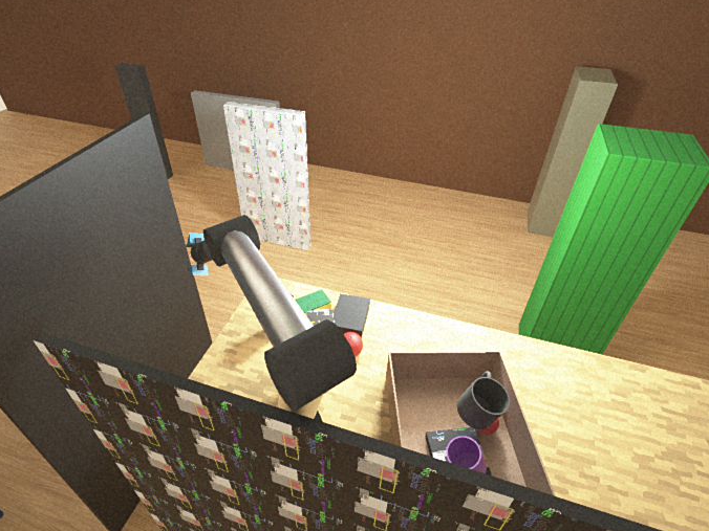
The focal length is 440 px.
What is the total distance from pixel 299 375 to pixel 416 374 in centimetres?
70.5

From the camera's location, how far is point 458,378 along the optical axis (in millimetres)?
1274

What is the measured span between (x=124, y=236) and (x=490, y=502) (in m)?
1.193

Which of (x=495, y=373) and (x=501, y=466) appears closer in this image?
(x=501, y=466)

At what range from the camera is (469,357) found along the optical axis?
1214mm

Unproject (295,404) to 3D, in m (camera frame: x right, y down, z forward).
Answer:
(-0.085, 0.198, 0.629)

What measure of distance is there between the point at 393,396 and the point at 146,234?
36.62 inches

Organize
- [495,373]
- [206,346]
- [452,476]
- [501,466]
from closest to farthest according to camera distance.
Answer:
[452,476] < [501,466] < [495,373] < [206,346]

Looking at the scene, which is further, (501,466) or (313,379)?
(501,466)

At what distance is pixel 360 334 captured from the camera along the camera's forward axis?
1.352 metres

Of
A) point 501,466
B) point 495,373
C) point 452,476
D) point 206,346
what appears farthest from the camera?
point 206,346

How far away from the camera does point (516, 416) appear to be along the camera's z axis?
1104mm

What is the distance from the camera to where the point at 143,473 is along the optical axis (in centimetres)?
101.4

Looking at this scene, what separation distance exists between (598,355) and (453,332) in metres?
0.421

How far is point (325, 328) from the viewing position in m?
0.665

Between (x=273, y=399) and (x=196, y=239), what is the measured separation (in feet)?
1.583

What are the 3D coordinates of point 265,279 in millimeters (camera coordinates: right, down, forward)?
(-169, 26, 825)

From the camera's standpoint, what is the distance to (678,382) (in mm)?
1296

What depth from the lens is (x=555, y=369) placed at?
4.315 ft

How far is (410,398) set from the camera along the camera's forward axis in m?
1.220

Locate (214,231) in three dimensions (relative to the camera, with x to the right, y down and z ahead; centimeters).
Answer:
(-32.8, -7.8, 101.0)

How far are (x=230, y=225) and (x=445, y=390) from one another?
28.84 inches

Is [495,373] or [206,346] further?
[206,346]
